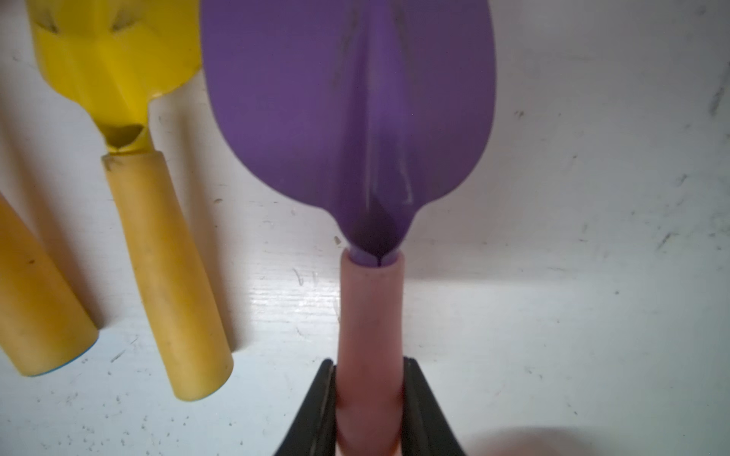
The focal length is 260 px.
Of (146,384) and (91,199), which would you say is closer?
(91,199)

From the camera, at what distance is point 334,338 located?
0.134 m

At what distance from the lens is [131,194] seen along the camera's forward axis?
88mm

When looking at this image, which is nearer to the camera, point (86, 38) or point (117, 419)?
point (86, 38)

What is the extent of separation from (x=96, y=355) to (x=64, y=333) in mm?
36

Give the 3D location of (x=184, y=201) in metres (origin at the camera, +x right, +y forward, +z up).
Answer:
(-0.080, 0.113, 0.010)

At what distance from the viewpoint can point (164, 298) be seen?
0.321ft

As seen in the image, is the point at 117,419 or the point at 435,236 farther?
the point at 117,419

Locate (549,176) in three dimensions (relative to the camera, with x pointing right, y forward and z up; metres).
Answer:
(0.082, 0.114, 0.021)

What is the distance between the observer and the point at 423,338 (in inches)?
5.30

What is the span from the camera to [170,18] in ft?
0.257

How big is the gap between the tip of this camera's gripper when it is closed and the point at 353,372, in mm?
27

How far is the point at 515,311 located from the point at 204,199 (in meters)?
0.158

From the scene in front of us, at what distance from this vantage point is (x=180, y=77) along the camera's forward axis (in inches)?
3.33

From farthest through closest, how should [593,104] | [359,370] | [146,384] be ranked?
[146,384] > [593,104] > [359,370]

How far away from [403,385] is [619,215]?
0.124 meters

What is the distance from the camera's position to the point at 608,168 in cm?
11.3

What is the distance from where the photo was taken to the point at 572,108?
0.107 meters

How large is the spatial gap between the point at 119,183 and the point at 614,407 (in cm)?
25.9

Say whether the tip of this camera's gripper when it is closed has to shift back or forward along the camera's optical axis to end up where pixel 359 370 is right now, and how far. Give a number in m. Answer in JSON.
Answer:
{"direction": "back", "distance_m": 0.024}

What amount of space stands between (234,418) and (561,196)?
0.204 meters

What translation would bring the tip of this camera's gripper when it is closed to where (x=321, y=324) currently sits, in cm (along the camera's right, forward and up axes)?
(-2.3, 3.7, 0.3)

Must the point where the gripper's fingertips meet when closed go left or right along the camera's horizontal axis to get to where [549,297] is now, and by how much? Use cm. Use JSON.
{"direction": "right", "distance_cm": 9.2}

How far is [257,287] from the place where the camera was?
0.125m

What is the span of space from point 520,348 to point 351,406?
10.8cm

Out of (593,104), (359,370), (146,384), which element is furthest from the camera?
(146,384)

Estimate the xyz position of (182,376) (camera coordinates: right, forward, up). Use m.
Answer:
(-0.077, 0.108, -0.059)
